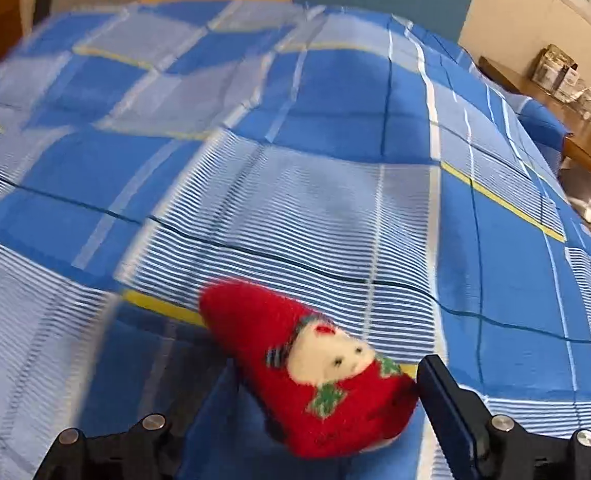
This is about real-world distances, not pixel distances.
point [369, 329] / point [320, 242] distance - 6.0 cm
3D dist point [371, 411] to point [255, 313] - 6.0 cm
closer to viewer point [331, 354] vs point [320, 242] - point [331, 354]
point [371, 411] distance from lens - 9.8 cm
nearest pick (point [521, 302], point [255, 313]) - point [255, 313]
